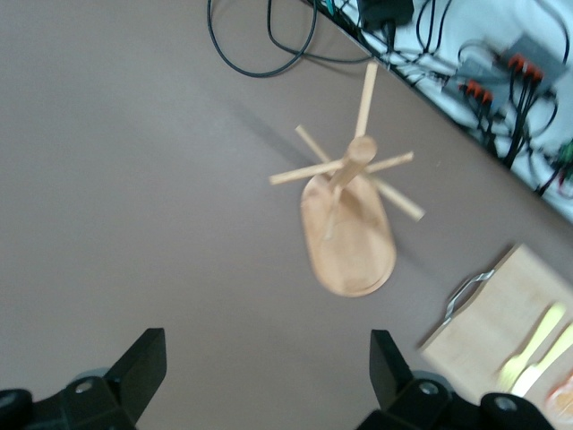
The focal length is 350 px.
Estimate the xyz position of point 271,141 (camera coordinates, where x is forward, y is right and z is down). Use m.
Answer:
(0.602, -0.031, -0.133)

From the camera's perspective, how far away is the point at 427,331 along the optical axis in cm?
58.2

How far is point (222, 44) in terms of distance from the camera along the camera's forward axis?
610mm

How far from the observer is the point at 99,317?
604mm

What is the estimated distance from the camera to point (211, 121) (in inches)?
23.93

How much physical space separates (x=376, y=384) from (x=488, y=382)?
21.59 inches

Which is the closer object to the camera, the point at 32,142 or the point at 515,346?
the point at 515,346

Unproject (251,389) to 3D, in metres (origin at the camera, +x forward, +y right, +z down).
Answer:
(0.591, -0.065, 0.291)

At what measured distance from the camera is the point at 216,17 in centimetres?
61.2

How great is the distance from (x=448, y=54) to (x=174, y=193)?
538mm

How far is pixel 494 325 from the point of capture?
1.842 ft

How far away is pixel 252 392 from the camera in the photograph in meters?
0.590

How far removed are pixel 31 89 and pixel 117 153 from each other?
0.200 metres

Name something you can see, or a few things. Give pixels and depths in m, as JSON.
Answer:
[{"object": "rack", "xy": [348, 215], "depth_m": 0.584}]

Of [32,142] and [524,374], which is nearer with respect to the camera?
[524,374]

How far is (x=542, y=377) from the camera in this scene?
1.820 feet

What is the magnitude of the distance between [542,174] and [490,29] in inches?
10.55
